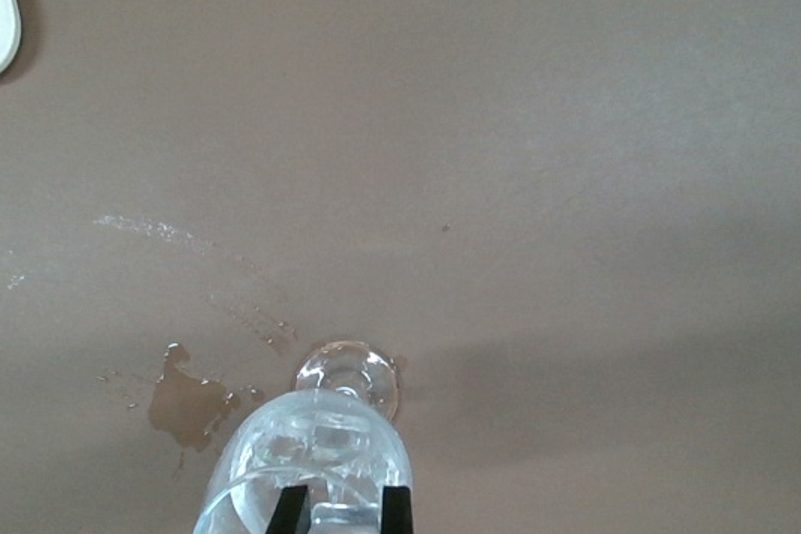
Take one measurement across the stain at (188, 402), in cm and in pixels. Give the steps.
Real span ≈ 4.7 cm
Edge pixels: (159, 380), (217, 425)
Span in pixels = sqrt((217 - 159)^2 + (425 - 380)^2) = 73 px
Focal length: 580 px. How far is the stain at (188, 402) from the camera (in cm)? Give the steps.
Distance = focal length * real span / span in pixels = 580 * 4.7 / 73 = 37.3 cm
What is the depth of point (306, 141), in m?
0.35
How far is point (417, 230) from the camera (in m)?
0.36
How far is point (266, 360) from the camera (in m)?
0.37
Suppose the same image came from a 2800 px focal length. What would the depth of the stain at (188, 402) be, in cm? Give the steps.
Distance = focal length * real span / span in pixels = 2800 * 4.7 / 73 = 180.3 cm
